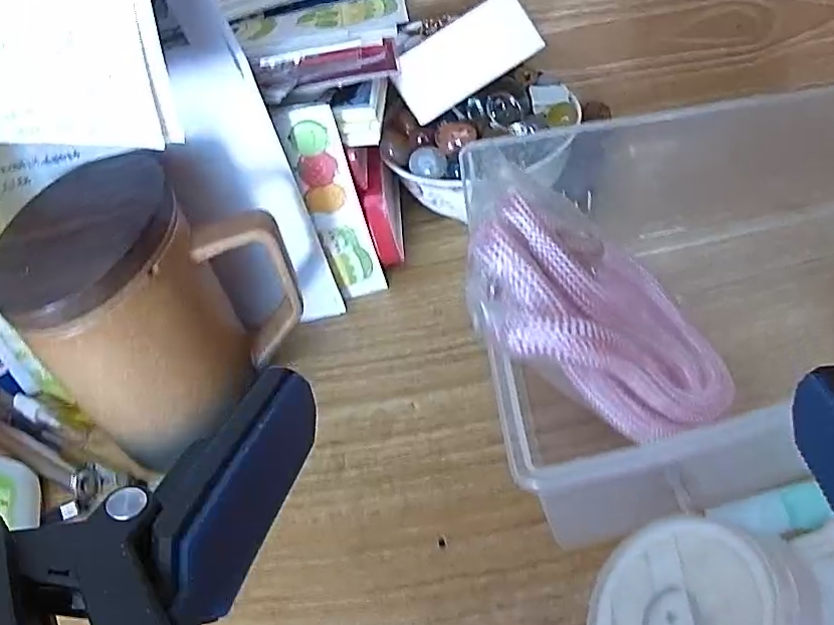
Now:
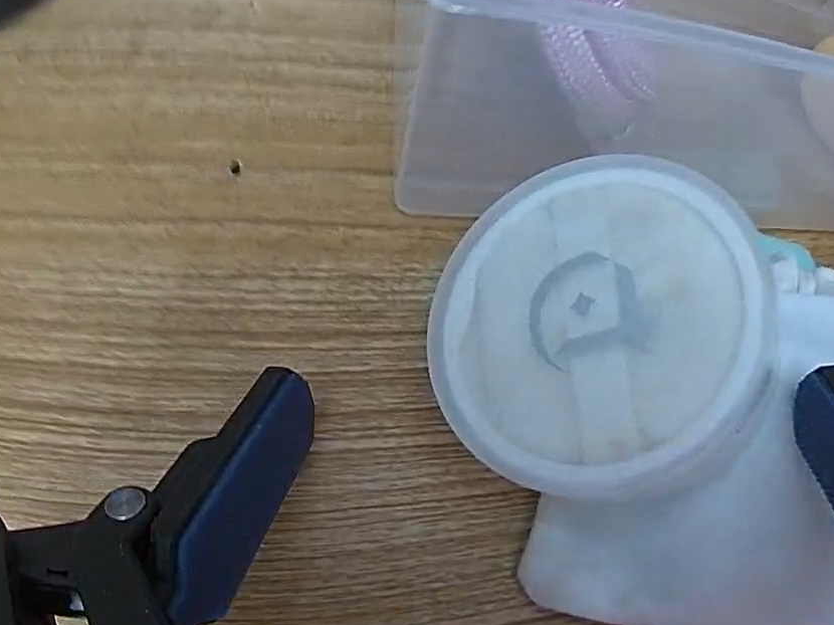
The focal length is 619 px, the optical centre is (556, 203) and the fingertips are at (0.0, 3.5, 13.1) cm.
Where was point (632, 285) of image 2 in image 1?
[697, 603]
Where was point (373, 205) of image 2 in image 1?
[544, 546]
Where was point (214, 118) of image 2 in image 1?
[416, 508]
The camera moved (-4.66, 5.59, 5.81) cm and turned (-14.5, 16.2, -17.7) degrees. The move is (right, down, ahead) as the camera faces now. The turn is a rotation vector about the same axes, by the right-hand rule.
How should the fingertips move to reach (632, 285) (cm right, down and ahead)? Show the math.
Match in image 1: (697, 603)
Lens distortion: significant, but it mostly cancels in the depth
Corrected for the turn = (697, 603) rotated by (14.5, -16.2, 17.7) degrees = (425, 405)
Disparity in x = 425 − 632 = -207 px
Pixels from centre = 425 − 556 = -131 px
Depth = (focal length × move right − pixels from centre × move ahead) / disparity = (619 × (-4.66) − (-131) × 5.81) / (-207) = (-2884.54 − (-761.11)) / (-207) = -2123.43 / (-207) = 10.3 cm
Right of the camera = (x − centre x) × depth / focal length = (632 − 556) × 10.3 / 619 = 1.3 cm
Down from the camera = (y − centre y) × depth / focal length = (285 − 203) × 10.3 / 619 = 1.4 cm
From the fingertips = (right, down, depth) − fingertips = (1.3, 1.4, 10.3) − (0.0, 3.5, 13.1) = (1.3, -2.1, -2.8) cm
Would the fingertips close on that exact spot? no
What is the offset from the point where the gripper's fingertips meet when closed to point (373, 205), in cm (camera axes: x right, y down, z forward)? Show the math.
Match in image 1: (544, 546)
Lens distortion: too large to triangulate
Estimated depth ≈ 15.0 cm
Right of the camera ≈ -4.6 cm
Down from the camera ≈ 0.1 cm
From the fingertips = (right, down, depth) − fingertips = (-4.6, 0.1, 15.0) − (0.0, 3.5, 13.1) = (-4.6, -3.4, 1.9) cm
Would the fingertips close on that exact spot? no
